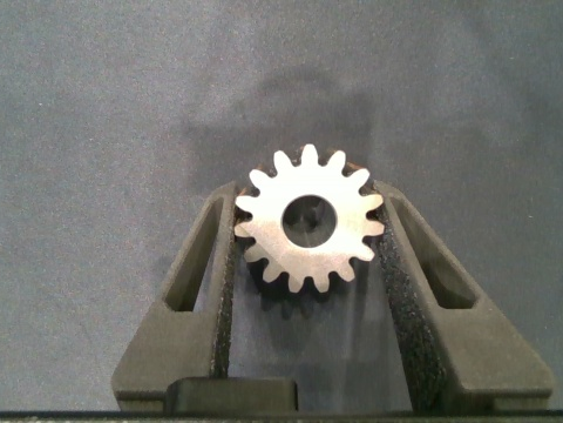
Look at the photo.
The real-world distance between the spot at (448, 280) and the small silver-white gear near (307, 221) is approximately 5.0 centimeters.
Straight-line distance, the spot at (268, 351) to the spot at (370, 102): 9.6 centimeters.
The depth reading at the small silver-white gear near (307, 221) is 12.6 centimeters.
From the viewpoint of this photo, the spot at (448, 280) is 8.7 centimeters away.
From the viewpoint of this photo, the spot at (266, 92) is 12.4 centimeters away.
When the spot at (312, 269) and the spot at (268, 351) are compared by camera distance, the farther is the spot at (268, 351).
